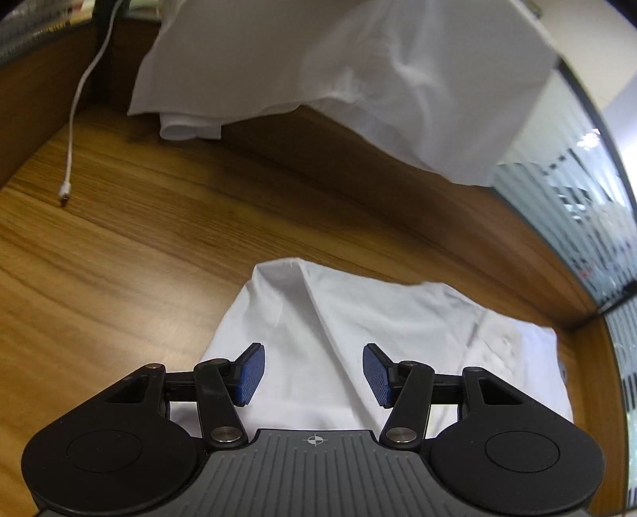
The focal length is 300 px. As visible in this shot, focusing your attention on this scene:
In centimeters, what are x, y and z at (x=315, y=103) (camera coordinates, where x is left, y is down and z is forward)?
(0.1, -13.9, 21.7)

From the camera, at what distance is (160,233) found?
23.8 centimetres

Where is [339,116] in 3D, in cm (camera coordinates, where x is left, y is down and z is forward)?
(-1.9, -13.1, 22.6)

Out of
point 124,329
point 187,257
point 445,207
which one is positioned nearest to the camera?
point 124,329

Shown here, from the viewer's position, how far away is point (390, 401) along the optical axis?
0.09 meters

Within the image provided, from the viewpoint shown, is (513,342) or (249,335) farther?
(513,342)

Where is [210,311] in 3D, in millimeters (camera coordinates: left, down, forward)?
(85, 31, 228)

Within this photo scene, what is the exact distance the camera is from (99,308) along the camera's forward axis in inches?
7.16

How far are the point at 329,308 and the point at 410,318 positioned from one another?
97 mm

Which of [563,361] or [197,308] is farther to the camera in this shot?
[563,361]

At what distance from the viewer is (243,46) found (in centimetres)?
19.6

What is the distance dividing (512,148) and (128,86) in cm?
46.6

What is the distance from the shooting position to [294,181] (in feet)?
1.17

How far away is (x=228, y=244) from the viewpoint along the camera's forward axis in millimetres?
267

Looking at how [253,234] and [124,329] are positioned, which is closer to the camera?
[124,329]

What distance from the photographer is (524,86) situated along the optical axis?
0.20 metres

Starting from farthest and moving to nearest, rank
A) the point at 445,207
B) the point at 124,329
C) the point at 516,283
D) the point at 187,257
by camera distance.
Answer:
the point at 516,283, the point at 445,207, the point at 187,257, the point at 124,329

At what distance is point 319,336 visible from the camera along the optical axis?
236 millimetres

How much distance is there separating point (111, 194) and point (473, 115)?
36.4cm

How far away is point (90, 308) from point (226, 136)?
0.25 m

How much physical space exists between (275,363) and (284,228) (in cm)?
14.5

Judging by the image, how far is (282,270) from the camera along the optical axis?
250 mm

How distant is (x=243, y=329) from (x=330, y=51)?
9.06 inches
